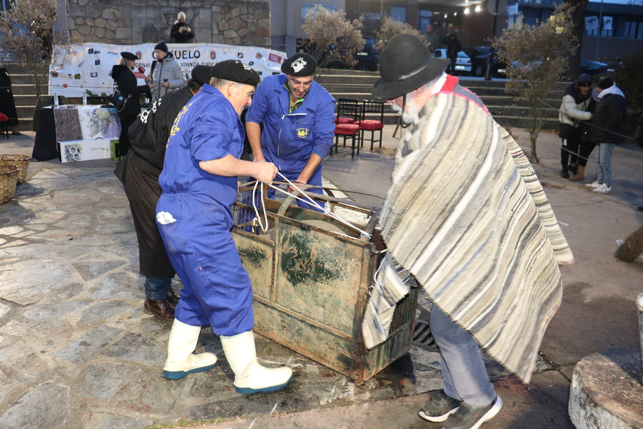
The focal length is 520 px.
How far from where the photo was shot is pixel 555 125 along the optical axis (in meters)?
16.0

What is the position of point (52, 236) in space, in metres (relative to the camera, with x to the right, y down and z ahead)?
(-3.09, 0.25, 5.91)

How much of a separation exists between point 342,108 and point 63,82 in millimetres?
7491

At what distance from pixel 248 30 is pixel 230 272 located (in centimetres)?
1494

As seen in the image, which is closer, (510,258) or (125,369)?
(510,258)

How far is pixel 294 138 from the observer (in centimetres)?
468

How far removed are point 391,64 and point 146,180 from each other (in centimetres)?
217

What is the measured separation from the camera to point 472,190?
7.84ft

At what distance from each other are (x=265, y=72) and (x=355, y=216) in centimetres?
815

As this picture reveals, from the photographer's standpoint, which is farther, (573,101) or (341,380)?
(573,101)

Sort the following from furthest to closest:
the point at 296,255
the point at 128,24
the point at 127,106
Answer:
the point at 128,24 → the point at 127,106 → the point at 296,255

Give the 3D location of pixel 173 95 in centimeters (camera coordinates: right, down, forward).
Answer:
(-108, -87, 376)

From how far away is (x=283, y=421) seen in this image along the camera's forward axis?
3035 millimetres

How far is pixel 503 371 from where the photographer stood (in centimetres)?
366

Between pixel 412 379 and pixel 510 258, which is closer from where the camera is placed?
pixel 510 258

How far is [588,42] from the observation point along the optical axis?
39.0m

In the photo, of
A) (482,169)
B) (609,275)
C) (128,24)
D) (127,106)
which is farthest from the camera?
(128,24)

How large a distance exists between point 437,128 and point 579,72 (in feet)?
70.5

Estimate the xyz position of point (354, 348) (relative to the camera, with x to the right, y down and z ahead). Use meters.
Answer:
(0.21, 0.85, 3.27)

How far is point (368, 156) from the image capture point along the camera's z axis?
11.1 m

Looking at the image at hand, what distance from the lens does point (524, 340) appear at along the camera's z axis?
264cm

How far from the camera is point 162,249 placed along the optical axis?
3.91 m

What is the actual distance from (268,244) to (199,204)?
78 cm
